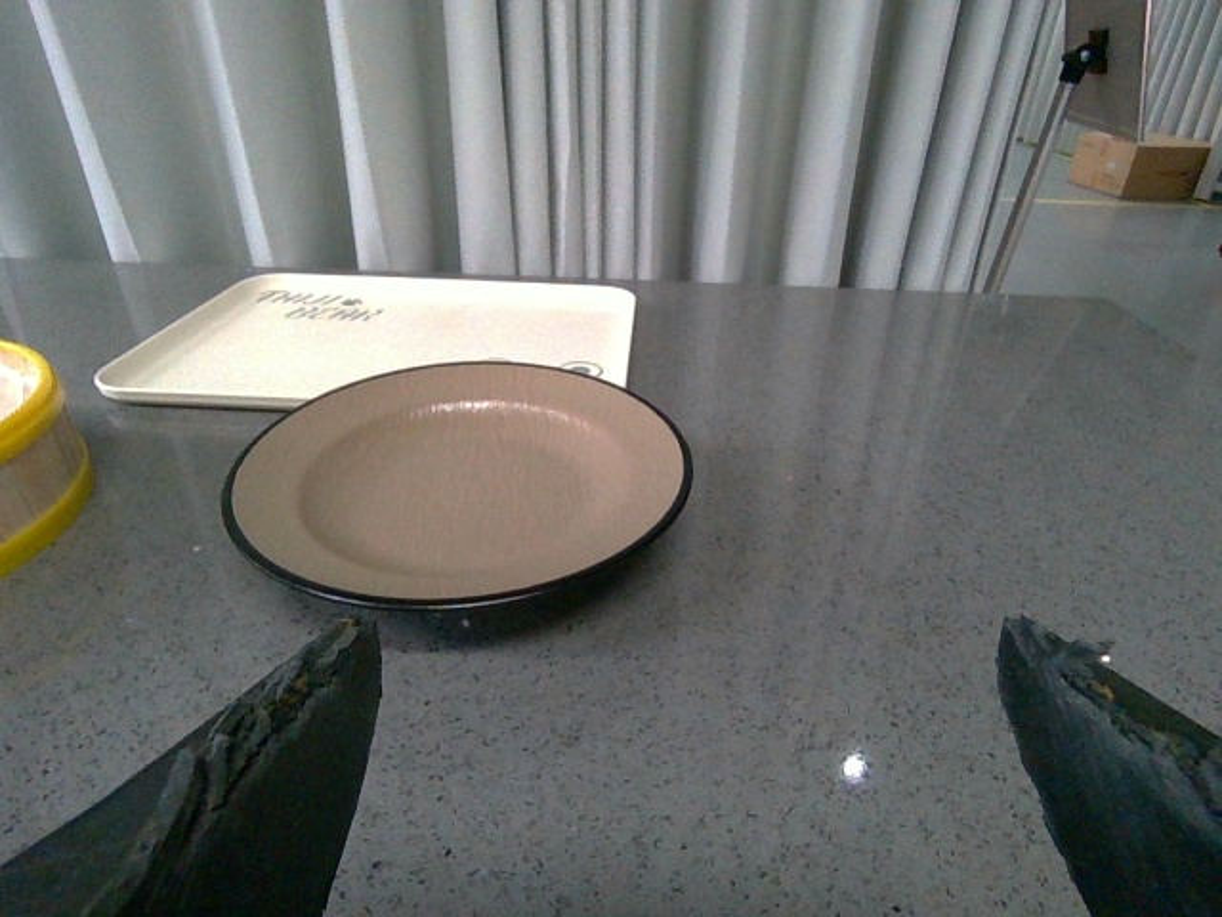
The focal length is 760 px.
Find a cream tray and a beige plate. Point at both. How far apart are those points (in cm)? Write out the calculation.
Cream tray: at (365, 331), depth ≈ 64.0 cm
Beige plate: at (461, 480), depth ≈ 40.3 cm
Difference across the image ≈ 17.7 cm
Depth difference = 64.0 - 40.3 = 23.7 cm
Straight-line distance = √(difference across the image² + depth difference²) = √(17.7² + 23.7²) = 29.6 cm
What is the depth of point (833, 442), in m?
0.493
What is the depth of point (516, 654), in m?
0.321
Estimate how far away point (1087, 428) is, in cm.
51.7
